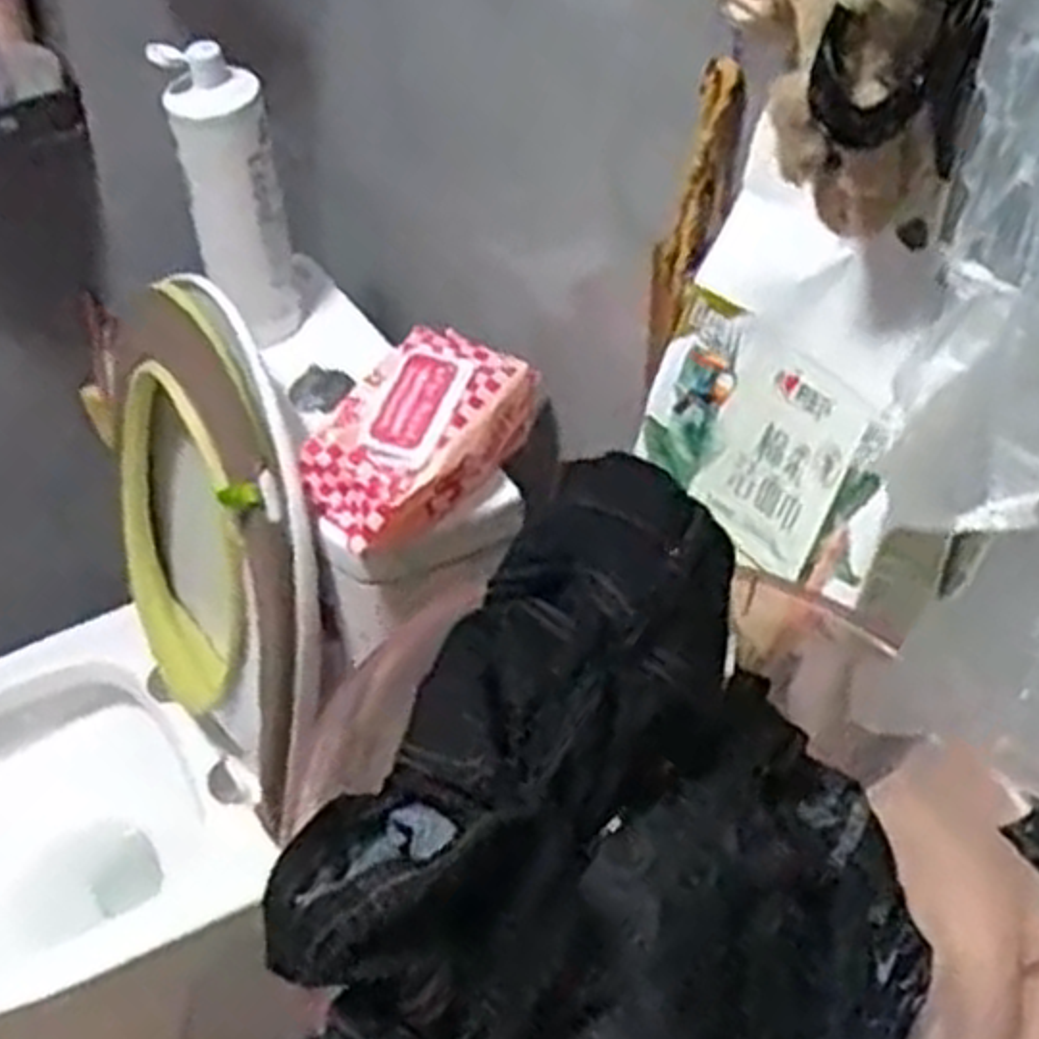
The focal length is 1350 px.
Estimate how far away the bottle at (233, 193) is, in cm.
107.7
